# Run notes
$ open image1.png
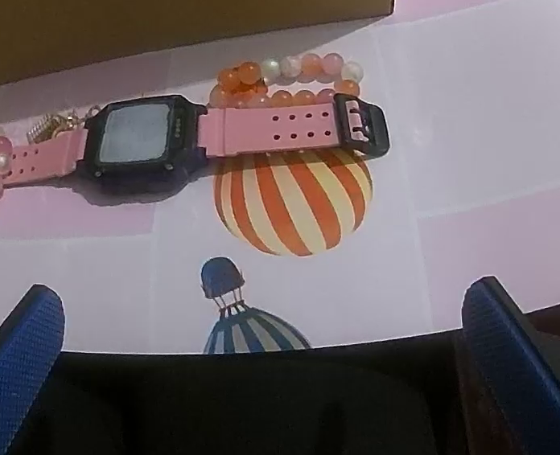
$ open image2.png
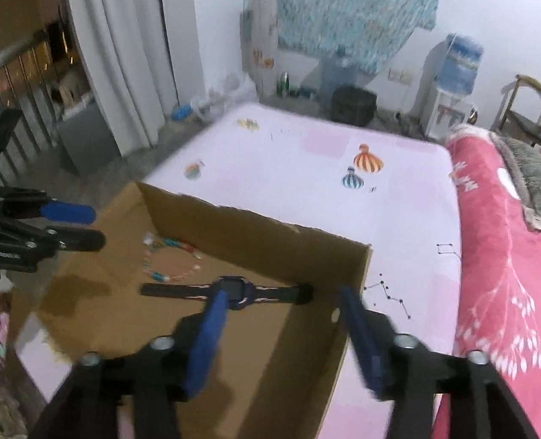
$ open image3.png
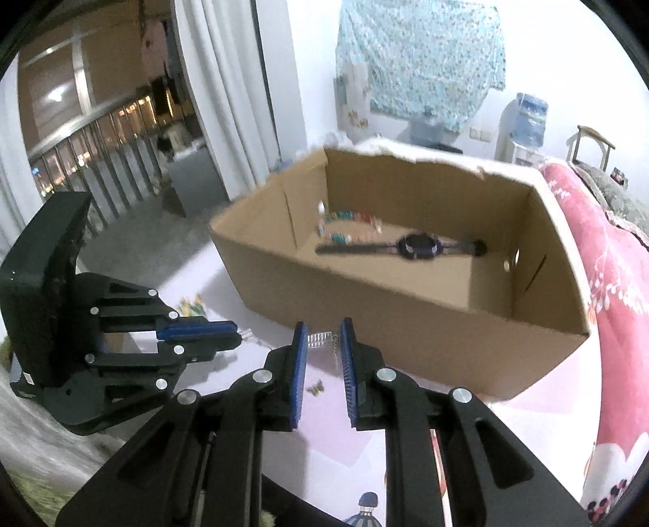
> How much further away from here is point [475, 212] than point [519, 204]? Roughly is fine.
The gap is 5 cm.
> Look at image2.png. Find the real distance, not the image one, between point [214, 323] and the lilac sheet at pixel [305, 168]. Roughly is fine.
About 42 cm, straight-line.
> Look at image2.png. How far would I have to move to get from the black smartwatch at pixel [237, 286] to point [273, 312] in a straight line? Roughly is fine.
Best guess: 5 cm.
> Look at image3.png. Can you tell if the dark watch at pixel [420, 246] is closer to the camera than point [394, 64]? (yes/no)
yes
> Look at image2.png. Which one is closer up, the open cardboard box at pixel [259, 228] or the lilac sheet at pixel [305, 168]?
It's the open cardboard box.
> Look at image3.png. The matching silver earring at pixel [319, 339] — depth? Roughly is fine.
About 13 cm from the camera.
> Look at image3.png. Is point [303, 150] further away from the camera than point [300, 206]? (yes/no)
yes
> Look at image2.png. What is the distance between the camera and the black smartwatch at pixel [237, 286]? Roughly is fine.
It's 31 cm away.
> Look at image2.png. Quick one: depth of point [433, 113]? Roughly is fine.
Estimated at 134 cm.
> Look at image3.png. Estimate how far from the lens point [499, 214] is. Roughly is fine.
Somewhere near 26 cm.
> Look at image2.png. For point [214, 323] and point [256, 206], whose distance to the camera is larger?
Looks like point [256, 206].
